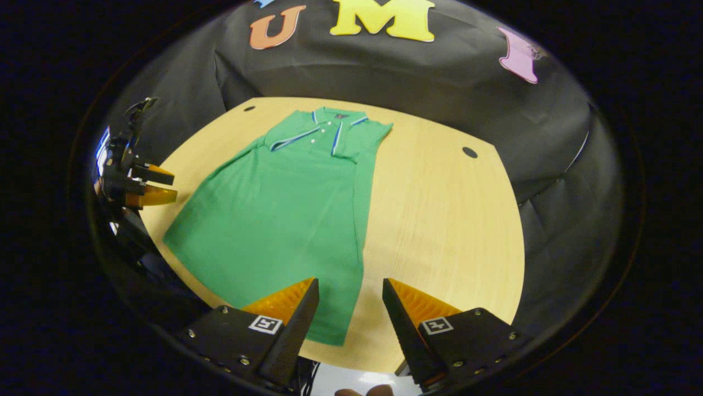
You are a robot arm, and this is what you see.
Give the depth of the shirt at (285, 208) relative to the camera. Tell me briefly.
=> I'd say 29 centimeters.
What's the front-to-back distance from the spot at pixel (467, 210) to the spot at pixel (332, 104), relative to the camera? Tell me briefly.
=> Roughly 30 centimeters farther from the camera.
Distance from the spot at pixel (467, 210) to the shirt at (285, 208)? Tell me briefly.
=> I get 34 centimeters.
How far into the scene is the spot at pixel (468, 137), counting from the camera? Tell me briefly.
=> It's roughly 51 centimeters from the lens.
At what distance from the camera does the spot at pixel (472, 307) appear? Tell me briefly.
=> Roughly 18 centimeters.
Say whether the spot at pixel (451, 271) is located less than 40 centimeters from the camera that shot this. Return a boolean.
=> true
